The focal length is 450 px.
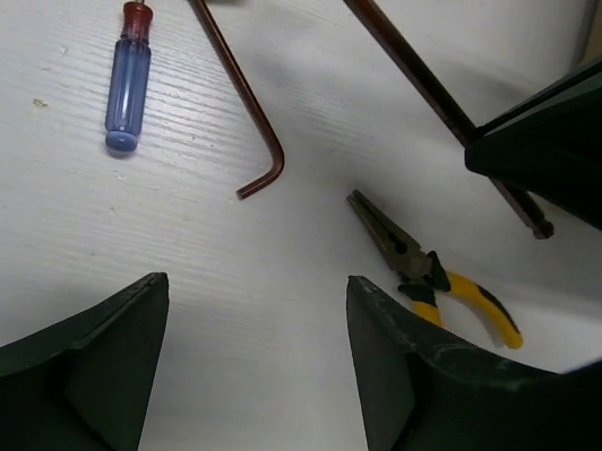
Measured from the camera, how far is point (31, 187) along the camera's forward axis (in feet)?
0.696

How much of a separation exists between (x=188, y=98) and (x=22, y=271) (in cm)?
12.4

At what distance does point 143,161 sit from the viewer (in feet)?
0.755

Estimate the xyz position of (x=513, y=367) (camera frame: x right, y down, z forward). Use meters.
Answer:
(0.035, 0.024, 0.076)

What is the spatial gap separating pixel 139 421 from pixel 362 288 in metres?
0.071

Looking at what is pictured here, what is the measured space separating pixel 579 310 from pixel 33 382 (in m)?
0.377

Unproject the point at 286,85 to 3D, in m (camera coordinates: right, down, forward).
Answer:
(-0.008, -0.080, 0.255)

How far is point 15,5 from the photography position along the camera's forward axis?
20.6 cm

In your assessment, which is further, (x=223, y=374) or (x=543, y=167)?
(x=223, y=374)

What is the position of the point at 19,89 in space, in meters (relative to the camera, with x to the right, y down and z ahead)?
(-0.138, -0.067, 0.208)

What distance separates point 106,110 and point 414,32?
0.625ft

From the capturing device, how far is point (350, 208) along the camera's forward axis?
0.273 meters

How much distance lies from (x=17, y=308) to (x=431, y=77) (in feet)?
0.726

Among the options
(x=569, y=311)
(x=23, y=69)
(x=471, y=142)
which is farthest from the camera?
(x=569, y=311)

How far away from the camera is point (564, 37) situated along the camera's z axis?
324 millimetres

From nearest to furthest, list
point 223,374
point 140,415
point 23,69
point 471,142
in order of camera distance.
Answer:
1. point 140,415
2. point 471,142
3. point 23,69
4. point 223,374

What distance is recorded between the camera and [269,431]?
0.860ft

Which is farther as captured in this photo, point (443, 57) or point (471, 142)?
point (443, 57)

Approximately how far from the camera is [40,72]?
0.693ft

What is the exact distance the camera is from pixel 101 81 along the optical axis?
22.1 centimetres

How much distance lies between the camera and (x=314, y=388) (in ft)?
0.889

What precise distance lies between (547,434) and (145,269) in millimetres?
216
